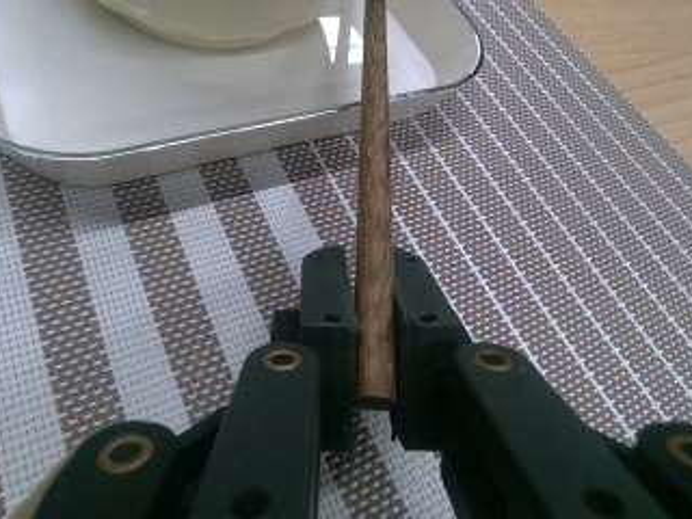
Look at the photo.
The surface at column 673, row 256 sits 0.158 meters from the camera.
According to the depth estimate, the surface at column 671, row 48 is 0.230 meters from the camera.
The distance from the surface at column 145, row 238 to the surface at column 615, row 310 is 0.131 meters.
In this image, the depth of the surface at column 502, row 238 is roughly 0.142 meters.
